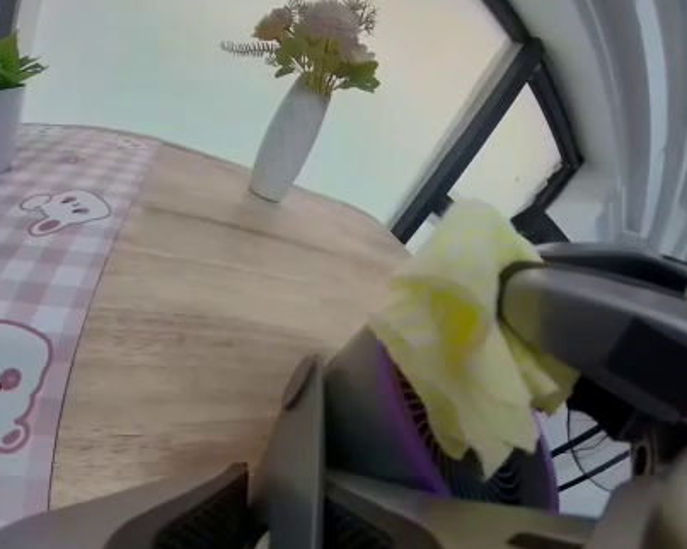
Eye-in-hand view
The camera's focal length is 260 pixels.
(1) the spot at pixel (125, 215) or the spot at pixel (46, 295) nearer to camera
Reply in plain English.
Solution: The spot at pixel (46, 295) is closer.
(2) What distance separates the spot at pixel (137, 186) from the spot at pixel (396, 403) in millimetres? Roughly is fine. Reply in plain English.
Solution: About 340 mm apart.
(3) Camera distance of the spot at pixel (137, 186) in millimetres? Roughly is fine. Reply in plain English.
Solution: Looks like 245 mm.
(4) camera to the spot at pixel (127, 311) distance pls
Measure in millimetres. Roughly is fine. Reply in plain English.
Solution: 124 mm from the camera.
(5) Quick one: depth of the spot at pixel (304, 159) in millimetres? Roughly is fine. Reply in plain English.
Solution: Maybe 408 mm.
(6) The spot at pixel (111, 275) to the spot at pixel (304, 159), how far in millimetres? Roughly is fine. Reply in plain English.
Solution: I'd say 340 mm.
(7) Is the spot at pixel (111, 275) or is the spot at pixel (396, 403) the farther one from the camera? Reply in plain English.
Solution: I think the spot at pixel (111, 275).
